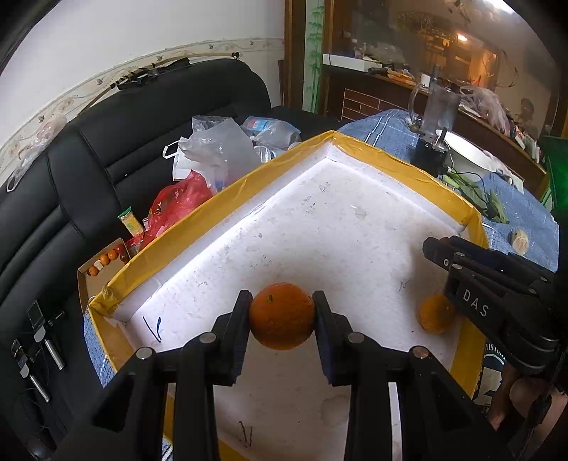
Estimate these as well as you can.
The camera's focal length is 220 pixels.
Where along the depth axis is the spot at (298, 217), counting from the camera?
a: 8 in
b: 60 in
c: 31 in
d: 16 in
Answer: a
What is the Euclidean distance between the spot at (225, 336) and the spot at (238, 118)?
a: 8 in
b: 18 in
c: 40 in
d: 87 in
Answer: c
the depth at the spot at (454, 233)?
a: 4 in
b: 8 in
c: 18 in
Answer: b
